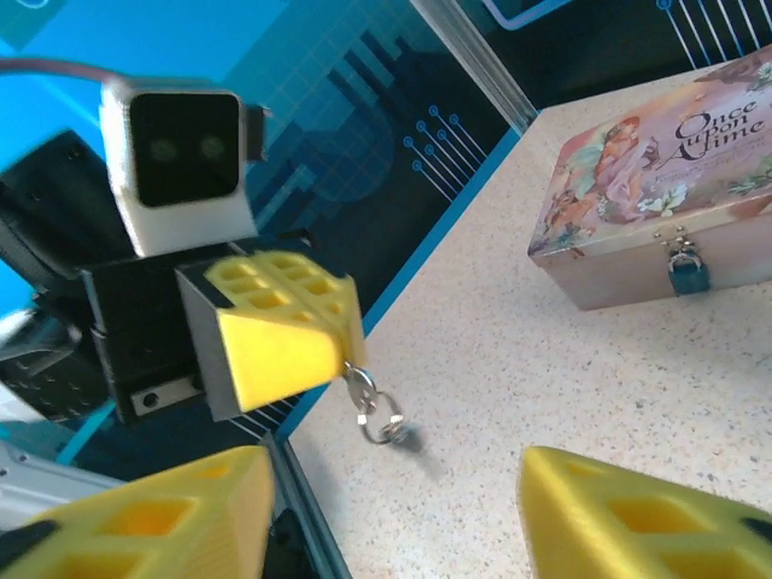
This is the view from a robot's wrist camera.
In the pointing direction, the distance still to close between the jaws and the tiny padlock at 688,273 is 26.2 cm.
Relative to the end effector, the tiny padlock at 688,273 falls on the right.
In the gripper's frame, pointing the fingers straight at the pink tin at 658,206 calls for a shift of 20.3 cm right and 2.6 cm down.
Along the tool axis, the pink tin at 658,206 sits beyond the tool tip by 28.2 cm.
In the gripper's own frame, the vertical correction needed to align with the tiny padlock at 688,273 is 7.2 cm down.
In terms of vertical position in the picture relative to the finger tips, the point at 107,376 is further up.
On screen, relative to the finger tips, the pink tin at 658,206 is higher.
